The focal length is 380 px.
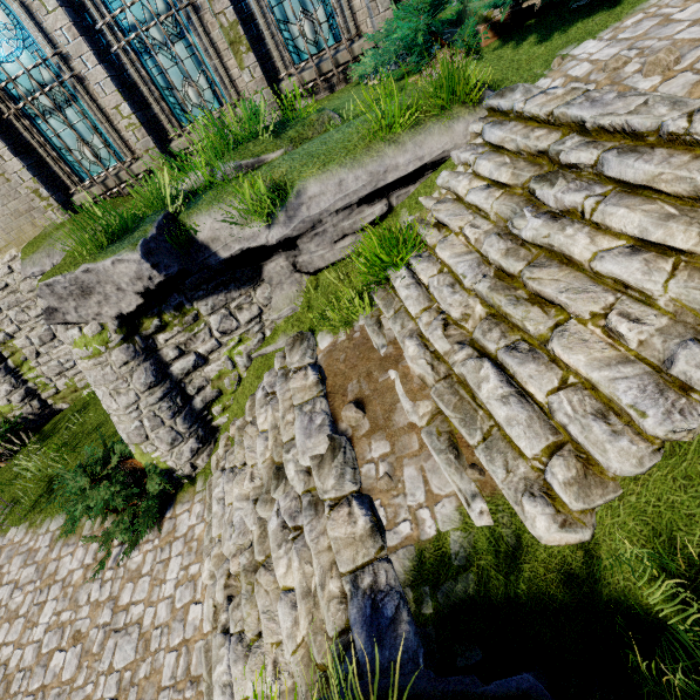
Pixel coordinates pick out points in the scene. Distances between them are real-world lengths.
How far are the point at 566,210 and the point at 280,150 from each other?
4.72 meters

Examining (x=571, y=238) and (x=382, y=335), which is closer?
(x=571, y=238)

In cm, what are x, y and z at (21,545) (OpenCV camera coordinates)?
(-711, 423, 804)

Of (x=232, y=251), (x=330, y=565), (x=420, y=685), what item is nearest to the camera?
(x=420, y=685)

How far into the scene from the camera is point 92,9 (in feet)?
24.1

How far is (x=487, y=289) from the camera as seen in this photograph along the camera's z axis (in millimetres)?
3894

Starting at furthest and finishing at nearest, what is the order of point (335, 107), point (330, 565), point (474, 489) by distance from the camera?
1. point (335, 107)
2. point (330, 565)
3. point (474, 489)

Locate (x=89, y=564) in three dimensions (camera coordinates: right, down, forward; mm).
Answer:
(-4921, 4041, 7047)

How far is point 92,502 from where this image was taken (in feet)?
22.5

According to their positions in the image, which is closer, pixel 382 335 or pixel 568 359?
pixel 568 359

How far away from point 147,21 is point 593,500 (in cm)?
1115

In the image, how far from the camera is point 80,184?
9164 millimetres

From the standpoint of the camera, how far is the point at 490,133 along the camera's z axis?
15.7ft

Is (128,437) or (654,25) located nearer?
(654,25)

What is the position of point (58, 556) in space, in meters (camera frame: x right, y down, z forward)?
(-5.87, 4.13, 7.47)

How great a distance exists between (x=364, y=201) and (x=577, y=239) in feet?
10.5

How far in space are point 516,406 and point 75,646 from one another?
7.84 m

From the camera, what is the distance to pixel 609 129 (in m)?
3.47

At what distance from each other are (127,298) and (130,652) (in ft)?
17.5

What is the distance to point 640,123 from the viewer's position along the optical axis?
3.16m

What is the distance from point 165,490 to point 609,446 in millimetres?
7272

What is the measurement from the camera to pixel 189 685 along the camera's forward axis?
4.87 meters

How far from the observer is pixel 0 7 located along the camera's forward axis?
7.26m
